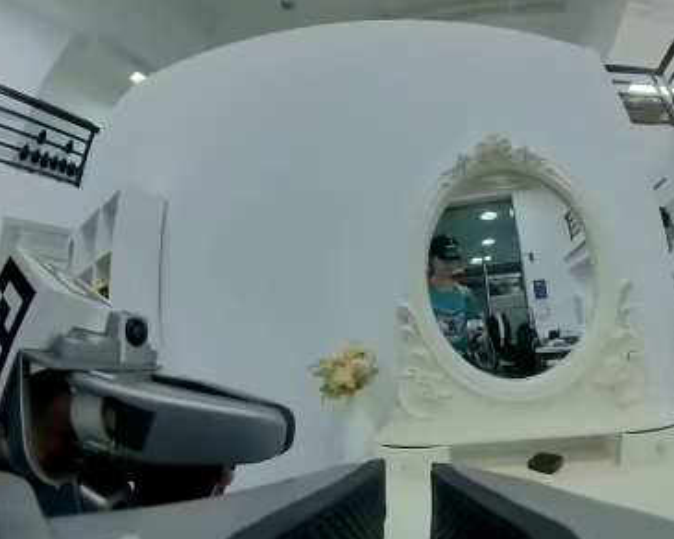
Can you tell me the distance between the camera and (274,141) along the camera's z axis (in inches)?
45.35

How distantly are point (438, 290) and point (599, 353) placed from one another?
0.449 m

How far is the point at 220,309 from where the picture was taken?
1121 mm

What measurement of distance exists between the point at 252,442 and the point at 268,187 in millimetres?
1095

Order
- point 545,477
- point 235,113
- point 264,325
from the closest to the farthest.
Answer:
point 545,477 → point 264,325 → point 235,113

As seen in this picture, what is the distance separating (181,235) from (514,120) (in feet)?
4.688

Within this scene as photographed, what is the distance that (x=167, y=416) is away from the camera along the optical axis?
10.2cm

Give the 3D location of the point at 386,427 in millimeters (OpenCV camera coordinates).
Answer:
(119, 415, 649)

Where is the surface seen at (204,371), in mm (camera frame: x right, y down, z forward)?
(-583, 410, 1128)

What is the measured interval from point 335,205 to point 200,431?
87.5cm

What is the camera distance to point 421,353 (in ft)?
2.192

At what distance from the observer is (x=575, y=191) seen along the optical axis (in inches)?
21.70

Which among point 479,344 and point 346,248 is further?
point 346,248

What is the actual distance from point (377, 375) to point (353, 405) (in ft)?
0.402

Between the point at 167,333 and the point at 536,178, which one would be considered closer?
the point at 536,178

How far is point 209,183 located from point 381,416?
4.074 feet

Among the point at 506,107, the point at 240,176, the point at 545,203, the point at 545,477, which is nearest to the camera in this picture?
the point at 545,477

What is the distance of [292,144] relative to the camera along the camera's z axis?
1093mm

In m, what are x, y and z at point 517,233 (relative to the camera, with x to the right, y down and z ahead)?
(0.473, -0.115, 0.651)

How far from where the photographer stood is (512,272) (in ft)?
2.101

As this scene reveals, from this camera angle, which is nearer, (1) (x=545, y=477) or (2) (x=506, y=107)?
(1) (x=545, y=477)

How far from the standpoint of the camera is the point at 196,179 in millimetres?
1380

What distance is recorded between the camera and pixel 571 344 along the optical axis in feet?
1.712
